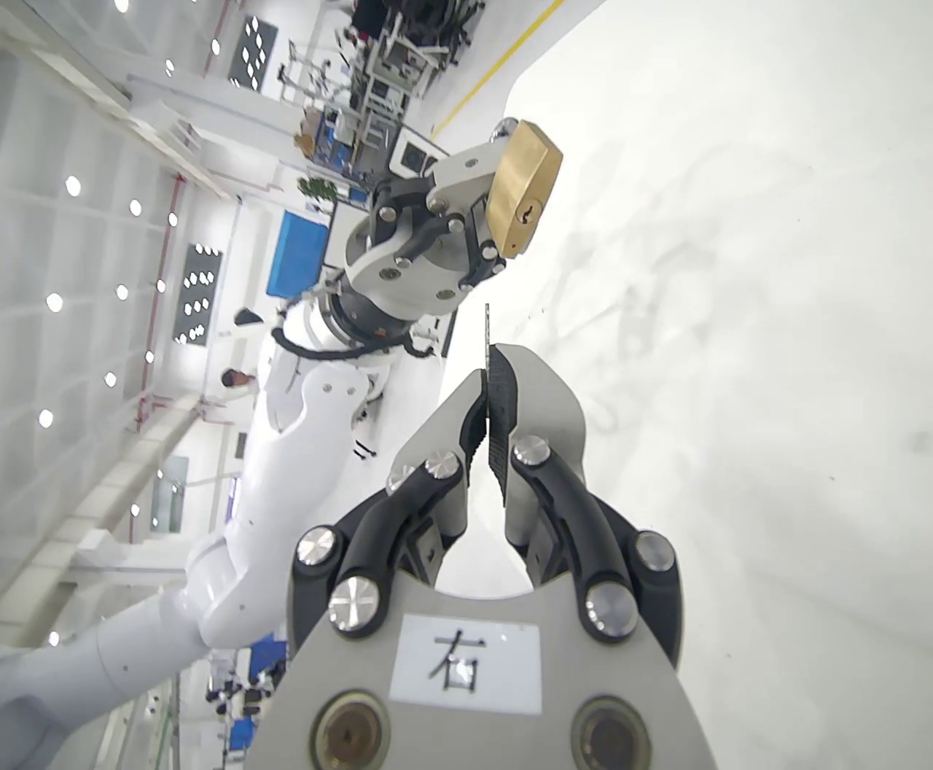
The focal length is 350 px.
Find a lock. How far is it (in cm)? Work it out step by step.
Position in the image: (522, 189)
Endpoints: (493, 180), (547, 202)
Size in the image = sqrt((547 - 493)**2 + (202 - 180)**2) = 58 px
Physical size ~ 2.9 cm
Depth = focal length * physical size / size in the image = 350 * 2.9 / 58 = 17.5 cm
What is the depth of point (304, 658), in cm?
6.3
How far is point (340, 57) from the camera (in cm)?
465.9
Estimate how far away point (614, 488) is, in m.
0.29
